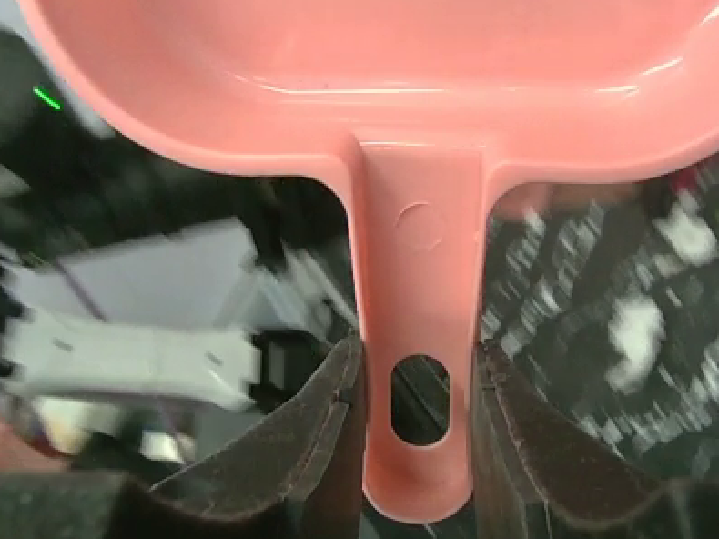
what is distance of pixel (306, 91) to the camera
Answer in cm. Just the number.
15.0
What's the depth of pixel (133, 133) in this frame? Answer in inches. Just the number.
5.3
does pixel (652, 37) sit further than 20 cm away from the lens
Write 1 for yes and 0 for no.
0
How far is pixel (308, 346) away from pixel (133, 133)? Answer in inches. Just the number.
22.2
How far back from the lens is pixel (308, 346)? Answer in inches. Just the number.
27.2
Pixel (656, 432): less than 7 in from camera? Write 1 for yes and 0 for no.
1
